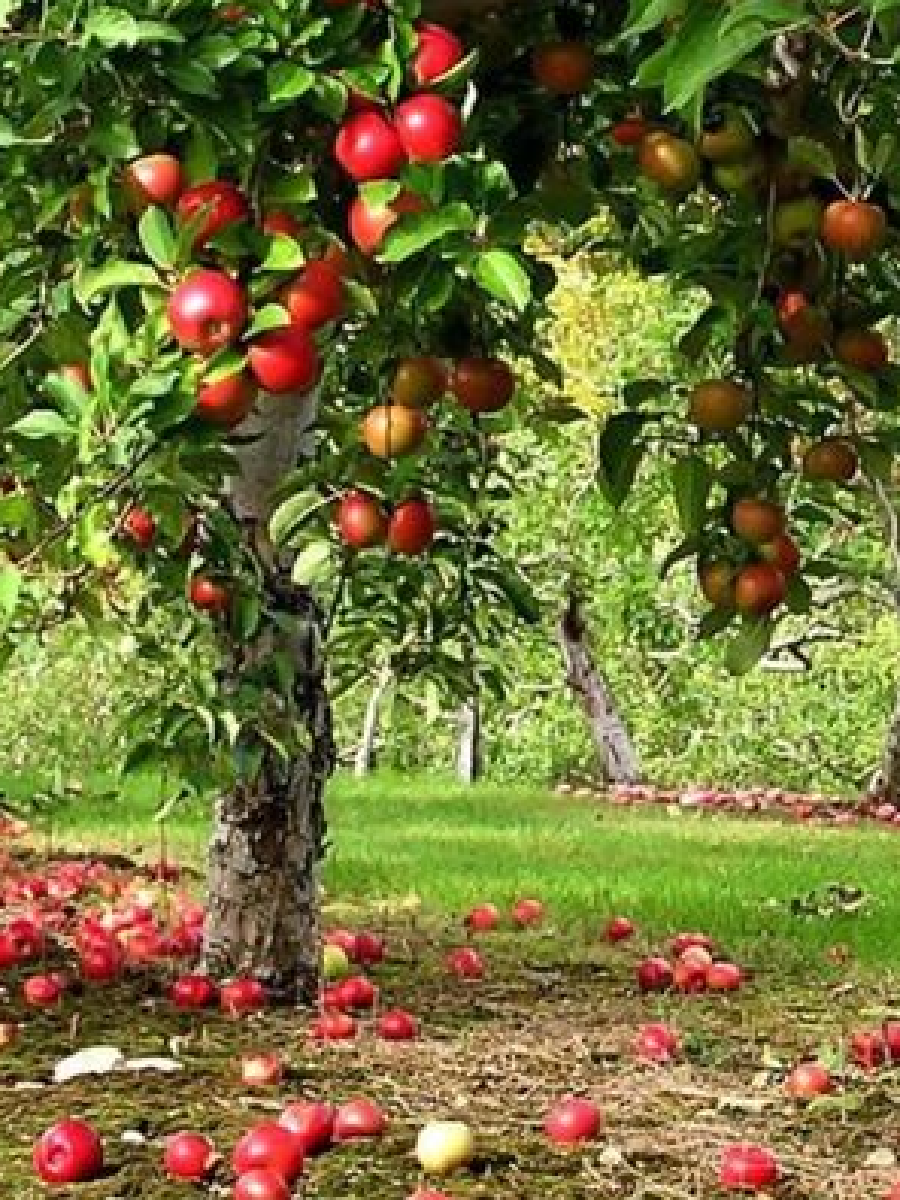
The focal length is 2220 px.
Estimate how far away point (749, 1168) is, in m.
4.453
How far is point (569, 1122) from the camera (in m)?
4.793
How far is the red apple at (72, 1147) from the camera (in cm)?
446.5
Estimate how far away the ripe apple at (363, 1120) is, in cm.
473.4
